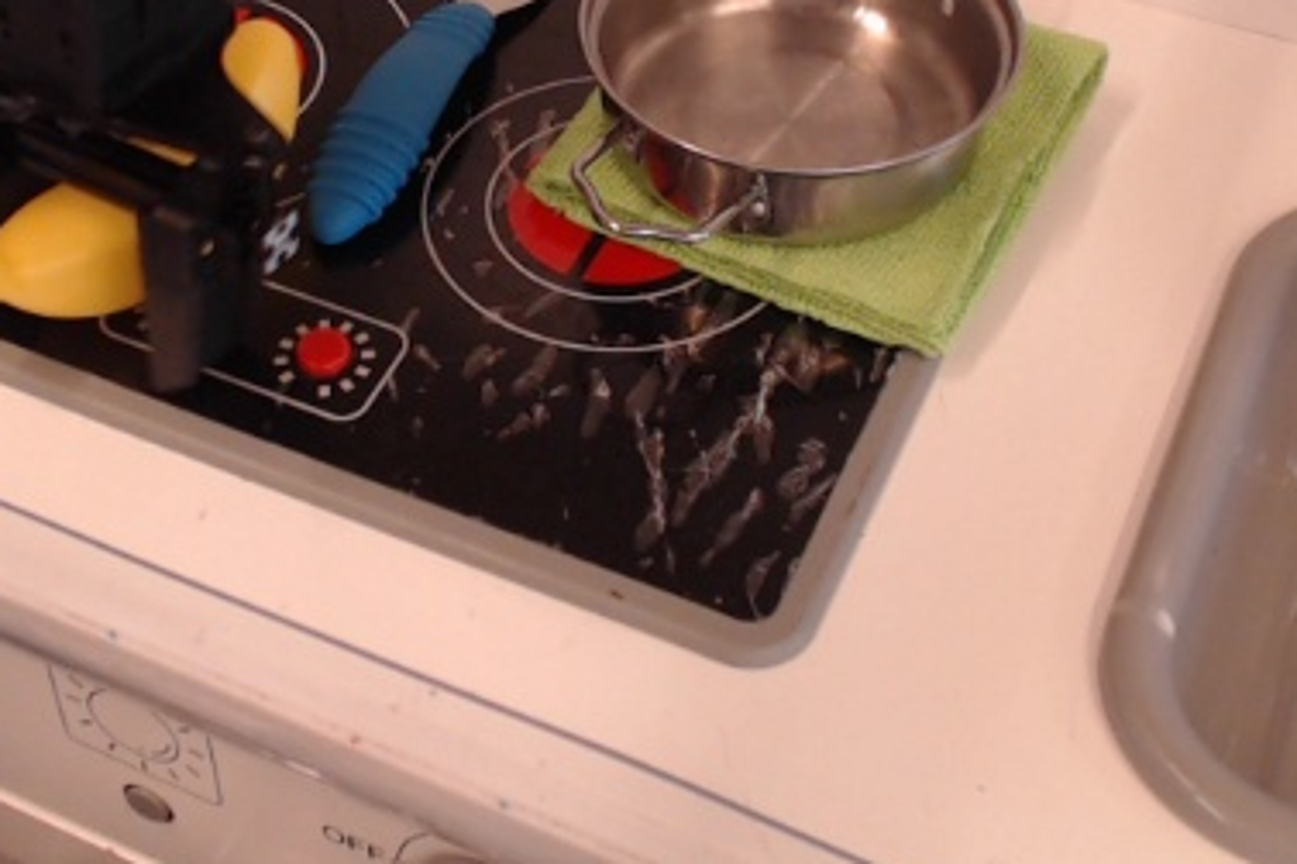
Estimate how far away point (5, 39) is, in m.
0.42
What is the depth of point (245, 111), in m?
0.42
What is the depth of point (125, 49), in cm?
41.6
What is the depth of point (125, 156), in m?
0.43
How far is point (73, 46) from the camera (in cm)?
40.7
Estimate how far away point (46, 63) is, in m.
0.41
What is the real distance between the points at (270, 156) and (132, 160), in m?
0.04
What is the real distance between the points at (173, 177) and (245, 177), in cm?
2.3
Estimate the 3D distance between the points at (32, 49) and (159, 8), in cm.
2.6
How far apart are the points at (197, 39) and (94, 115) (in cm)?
3.1
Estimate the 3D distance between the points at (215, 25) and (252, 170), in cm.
4.4
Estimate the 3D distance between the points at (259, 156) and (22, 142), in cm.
6.8
